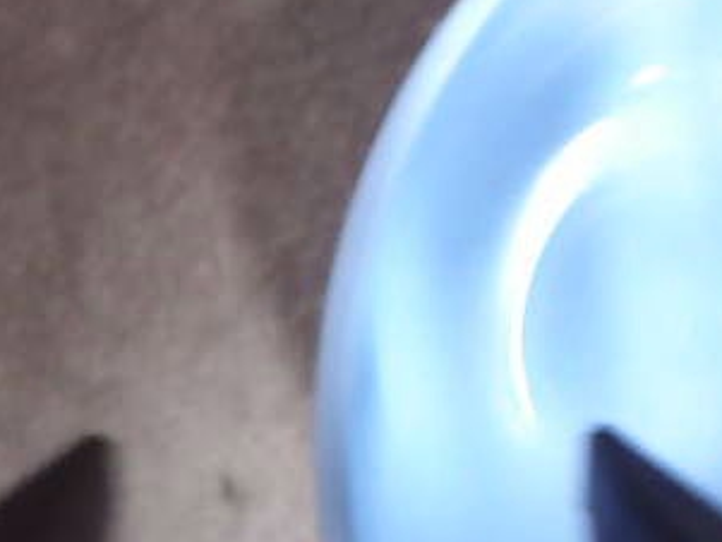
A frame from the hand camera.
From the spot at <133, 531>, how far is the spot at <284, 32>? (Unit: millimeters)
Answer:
74 millimeters
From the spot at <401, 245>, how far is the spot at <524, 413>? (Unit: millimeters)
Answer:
43 millimeters
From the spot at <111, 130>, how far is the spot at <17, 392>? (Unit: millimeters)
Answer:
38 millimeters
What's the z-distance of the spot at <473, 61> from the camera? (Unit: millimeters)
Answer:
110 millimeters
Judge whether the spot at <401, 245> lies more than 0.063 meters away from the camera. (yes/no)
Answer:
yes
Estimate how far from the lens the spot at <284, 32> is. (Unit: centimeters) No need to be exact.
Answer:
15 centimeters
